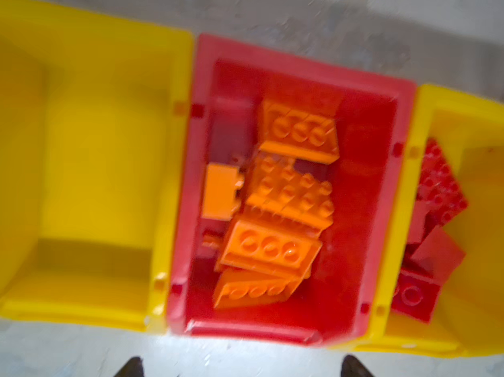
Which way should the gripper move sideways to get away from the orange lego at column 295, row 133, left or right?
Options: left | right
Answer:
left
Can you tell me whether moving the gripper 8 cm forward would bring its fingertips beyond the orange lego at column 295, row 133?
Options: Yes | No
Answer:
No
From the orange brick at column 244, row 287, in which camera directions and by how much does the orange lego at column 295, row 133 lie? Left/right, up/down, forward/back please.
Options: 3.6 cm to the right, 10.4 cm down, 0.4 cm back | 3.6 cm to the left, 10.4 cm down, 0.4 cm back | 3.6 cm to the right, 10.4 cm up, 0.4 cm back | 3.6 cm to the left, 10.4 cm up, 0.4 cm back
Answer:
3.6 cm to the right, 10.4 cm up, 0.4 cm back
